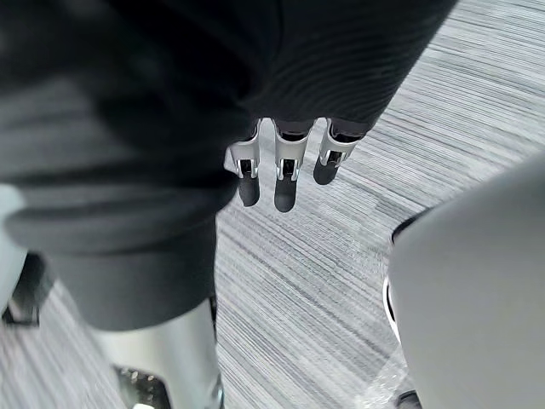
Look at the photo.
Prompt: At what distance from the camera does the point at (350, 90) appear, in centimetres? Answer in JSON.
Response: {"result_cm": 7.2}

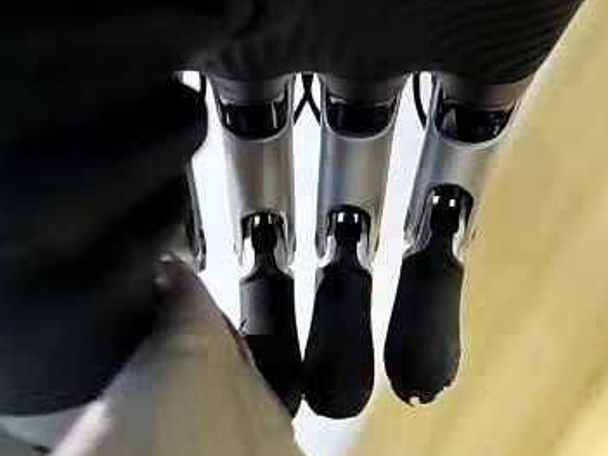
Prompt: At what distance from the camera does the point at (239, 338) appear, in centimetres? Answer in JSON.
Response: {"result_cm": 8.3}

